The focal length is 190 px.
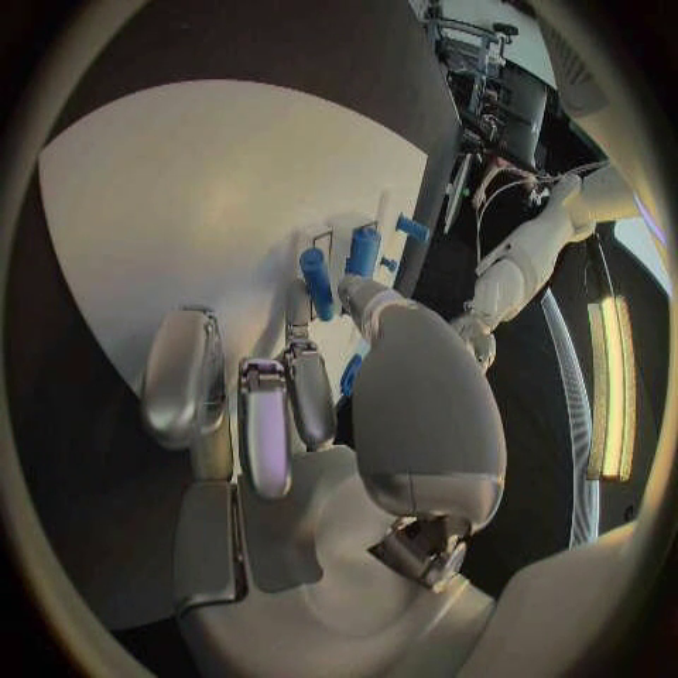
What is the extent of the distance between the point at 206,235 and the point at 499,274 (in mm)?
415

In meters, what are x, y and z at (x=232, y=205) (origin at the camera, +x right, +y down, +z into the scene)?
(-0.046, -0.048, 0.070)

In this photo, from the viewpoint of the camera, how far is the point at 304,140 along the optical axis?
0.270 feet

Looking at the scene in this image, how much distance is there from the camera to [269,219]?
3.55 inches

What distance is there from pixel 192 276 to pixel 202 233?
0.051 ft

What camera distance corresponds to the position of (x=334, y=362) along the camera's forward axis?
0.27 metres

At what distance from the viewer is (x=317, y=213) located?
0.12m

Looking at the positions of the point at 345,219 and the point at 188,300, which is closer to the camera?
the point at 188,300

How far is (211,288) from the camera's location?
0.08 m

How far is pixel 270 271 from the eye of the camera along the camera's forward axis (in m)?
0.11

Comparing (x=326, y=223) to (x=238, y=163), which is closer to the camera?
(x=238, y=163)

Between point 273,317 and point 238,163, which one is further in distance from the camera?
point 273,317

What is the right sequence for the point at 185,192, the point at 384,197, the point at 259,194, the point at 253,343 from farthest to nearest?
the point at 384,197, the point at 253,343, the point at 259,194, the point at 185,192

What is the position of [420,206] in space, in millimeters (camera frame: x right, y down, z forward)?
(170, -208, 322)

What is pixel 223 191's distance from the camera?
0.06 meters

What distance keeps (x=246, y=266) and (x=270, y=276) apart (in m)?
0.02

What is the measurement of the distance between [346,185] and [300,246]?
0.06m

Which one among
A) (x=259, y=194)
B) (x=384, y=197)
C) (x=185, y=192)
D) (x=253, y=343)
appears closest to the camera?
(x=185, y=192)

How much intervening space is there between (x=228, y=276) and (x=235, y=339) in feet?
0.11

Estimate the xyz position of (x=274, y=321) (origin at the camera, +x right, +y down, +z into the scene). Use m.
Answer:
(-0.042, -0.009, 0.129)

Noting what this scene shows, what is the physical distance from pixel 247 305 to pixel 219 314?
1.8 cm

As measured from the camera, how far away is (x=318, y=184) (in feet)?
0.35

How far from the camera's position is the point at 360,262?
0.458 feet
